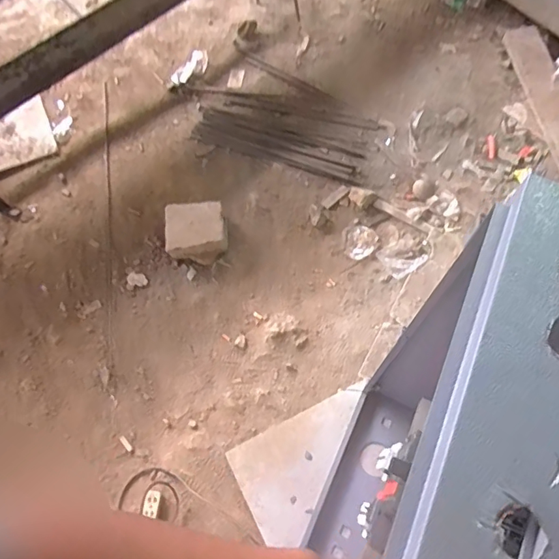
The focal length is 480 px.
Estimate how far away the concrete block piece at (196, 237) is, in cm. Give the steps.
Edge pixels: (164, 234), (227, 234)
True span: about 20.9 cm
Apparent span = 227 - 164 = 63 px
Distance from the camera = focal length * true span / apparent span = 480 * 20.9 / 63 = 159.2 cm
